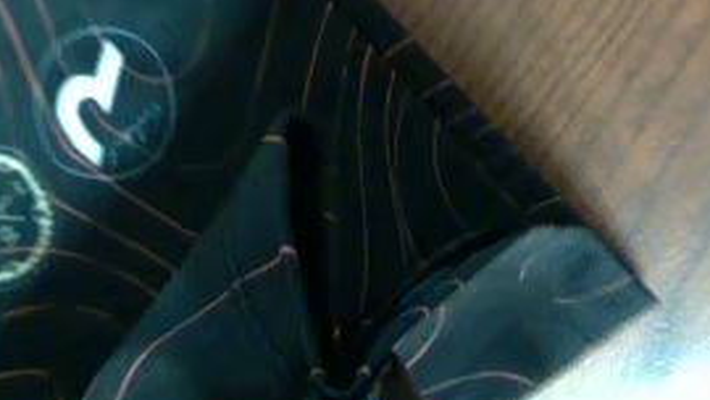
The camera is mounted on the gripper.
* **range offset the surface at <48, 348> behind the surface at <519, 3>:** 3.9 cm
* **depth to the surface at <261, 125>:** 24.2 cm
* **depth of the surface at <3, 222>:** 26.0 cm
* **the surface at <616, 269> z distance from camera:** 23.0 cm
* **camera-to-surface at <166, 98> distance:** 24.6 cm
